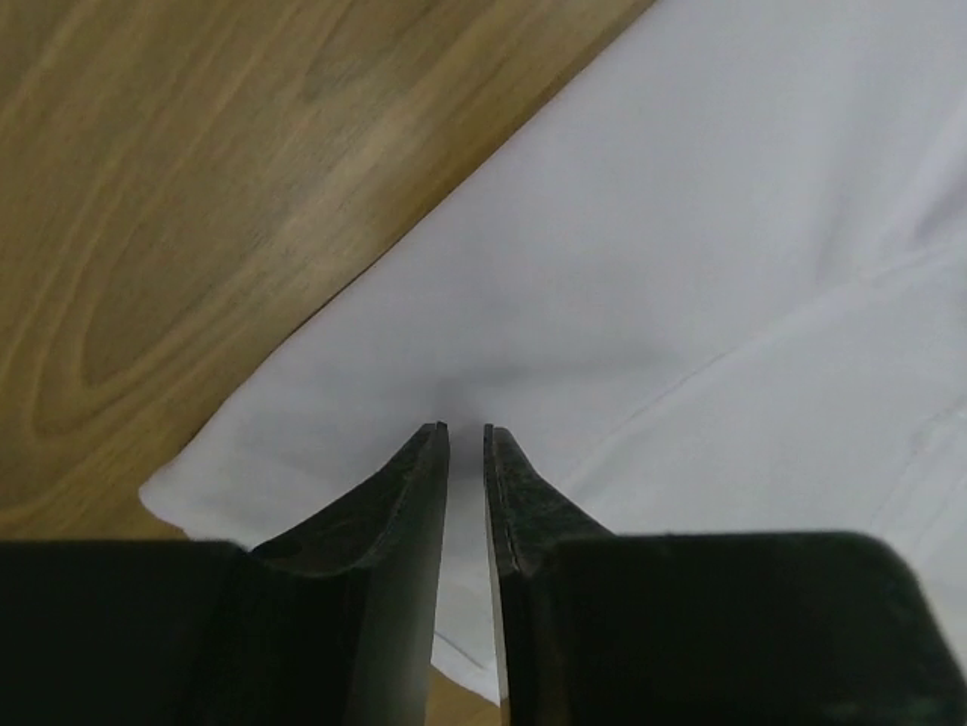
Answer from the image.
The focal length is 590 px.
Prompt: How far left/right must the TCP travel to sit in line with the white cloth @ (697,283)?
1. 0.059 m to the right
2. 0.059 m to the left
Response: 1. 0.059 m to the right

Prompt: What forward distance along the tool axis separates the fingertips from the white cloth?
1. 0.029 m
2. 0.050 m
Response: 1. 0.029 m

